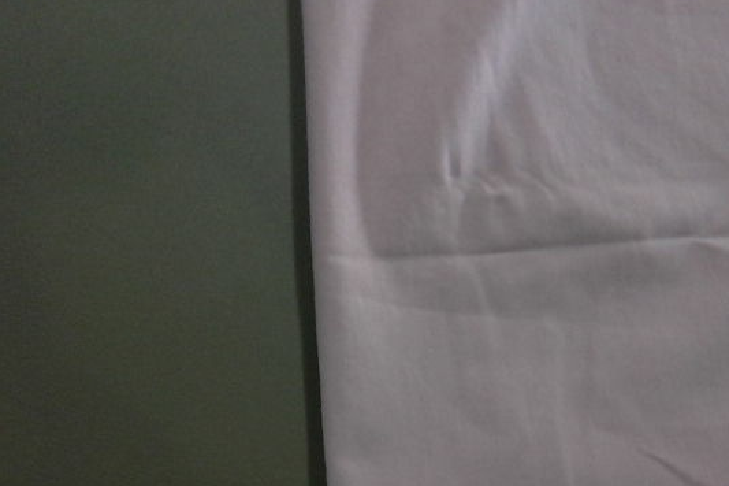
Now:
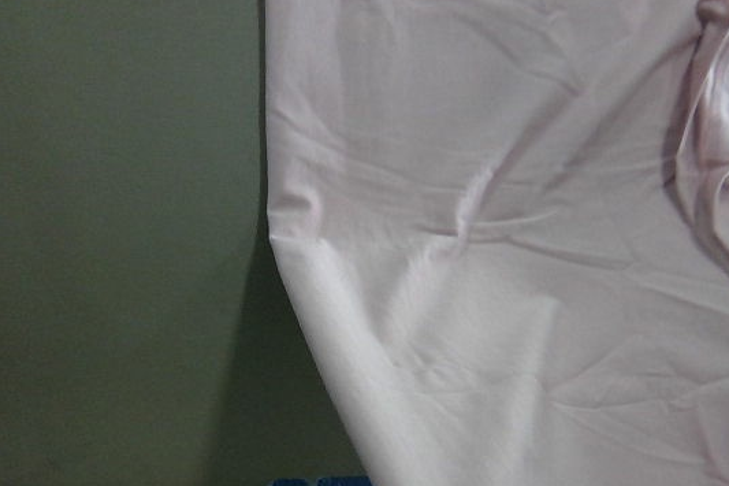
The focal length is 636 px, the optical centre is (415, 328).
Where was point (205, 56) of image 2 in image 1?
out of view
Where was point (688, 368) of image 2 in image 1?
out of view
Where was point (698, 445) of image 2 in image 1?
out of view
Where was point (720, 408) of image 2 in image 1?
out of view
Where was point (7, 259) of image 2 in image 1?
out of view
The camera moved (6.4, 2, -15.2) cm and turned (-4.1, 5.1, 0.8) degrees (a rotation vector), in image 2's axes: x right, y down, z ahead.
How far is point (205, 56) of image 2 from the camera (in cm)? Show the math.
In image 1: out of view, so can't triangulate
Estimated depth: about 31.9 cm
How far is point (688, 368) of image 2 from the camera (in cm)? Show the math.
In image 1: out of view, so can't triangulate
Estimated depth: about 38.5 cm
